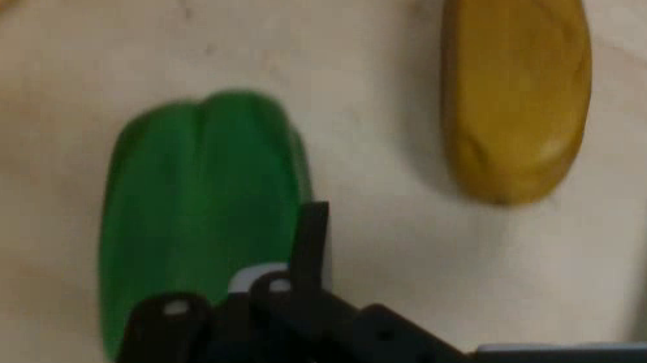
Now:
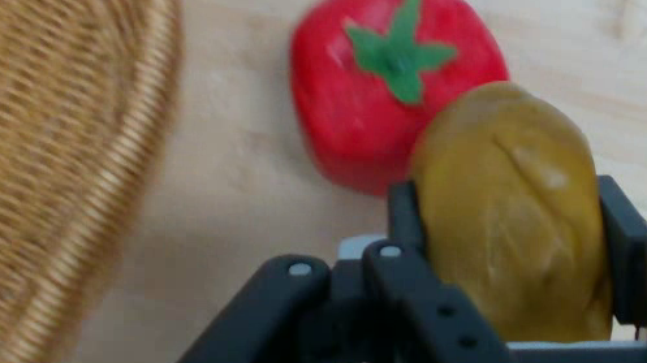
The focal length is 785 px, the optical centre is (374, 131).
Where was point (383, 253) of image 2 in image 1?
on the gripper
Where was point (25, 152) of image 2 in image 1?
out of view
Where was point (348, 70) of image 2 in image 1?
out of view
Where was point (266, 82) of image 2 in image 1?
out of view
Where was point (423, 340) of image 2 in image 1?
on the gripper
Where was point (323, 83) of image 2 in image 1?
out of view
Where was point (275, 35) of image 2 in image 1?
out of view
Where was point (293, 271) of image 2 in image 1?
on the gripper
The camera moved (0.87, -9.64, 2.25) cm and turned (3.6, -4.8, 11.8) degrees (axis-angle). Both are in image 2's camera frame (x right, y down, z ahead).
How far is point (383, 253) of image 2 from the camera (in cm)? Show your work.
In image 1: it moves with the camera, so can't triangulate
Depth ≈ 14.8 cm
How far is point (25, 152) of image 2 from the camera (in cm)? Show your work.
In image 1: out of view, so can't triangulate
Depth ≈ 30.1 cm
